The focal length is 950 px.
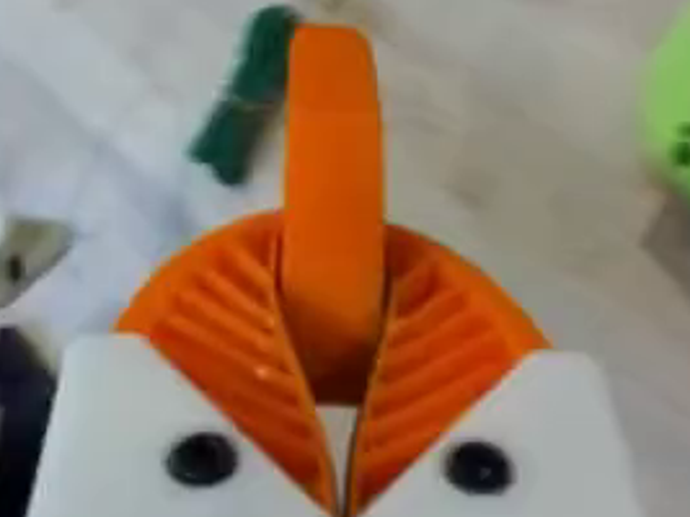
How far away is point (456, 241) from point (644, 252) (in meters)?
0.086

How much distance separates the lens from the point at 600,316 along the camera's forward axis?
0.378 m

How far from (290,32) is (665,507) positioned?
11.42 inches

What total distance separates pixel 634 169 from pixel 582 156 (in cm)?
2.3

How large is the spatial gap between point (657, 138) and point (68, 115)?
40.9 cm

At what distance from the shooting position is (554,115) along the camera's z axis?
40.3 centimetres

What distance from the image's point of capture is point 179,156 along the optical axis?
1.805 feet

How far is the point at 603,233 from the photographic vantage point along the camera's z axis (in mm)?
382

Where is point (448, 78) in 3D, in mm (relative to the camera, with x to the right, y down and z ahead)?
(48, -84, 439)

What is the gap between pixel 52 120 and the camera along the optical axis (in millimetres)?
635

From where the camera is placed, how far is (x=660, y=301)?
0.364m

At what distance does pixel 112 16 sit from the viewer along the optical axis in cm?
60.7

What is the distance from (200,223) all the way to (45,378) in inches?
6.32

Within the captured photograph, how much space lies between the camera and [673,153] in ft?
1.144

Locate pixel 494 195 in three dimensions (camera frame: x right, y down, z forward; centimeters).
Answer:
(6.6, -2.8, 41.6)

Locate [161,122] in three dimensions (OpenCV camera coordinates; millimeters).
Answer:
(-110, -82, 564)

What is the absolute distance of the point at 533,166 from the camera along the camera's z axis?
1.333 feet

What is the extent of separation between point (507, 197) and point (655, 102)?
7.9 cm
